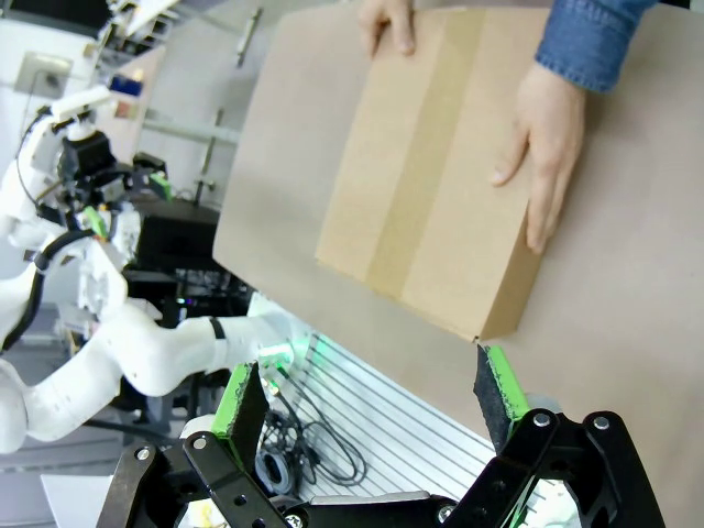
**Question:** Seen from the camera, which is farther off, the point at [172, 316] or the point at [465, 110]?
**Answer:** the point at [172, 316]

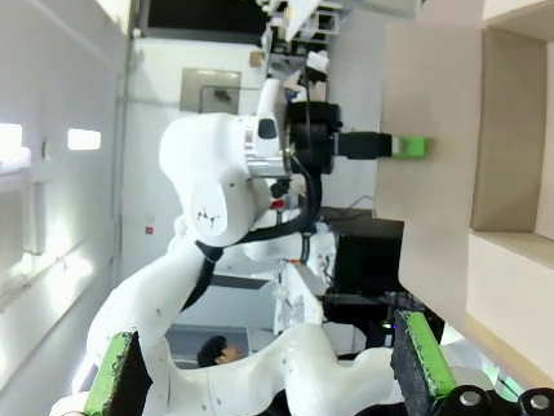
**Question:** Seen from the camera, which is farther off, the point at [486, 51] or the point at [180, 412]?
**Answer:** the point at [180, 412]

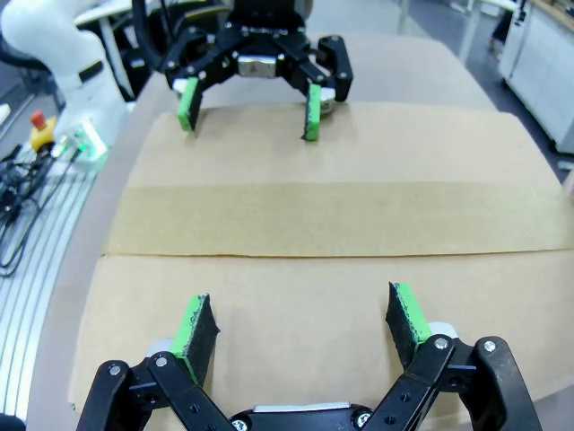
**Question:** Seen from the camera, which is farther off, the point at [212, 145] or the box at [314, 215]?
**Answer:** the point at [212, 145]

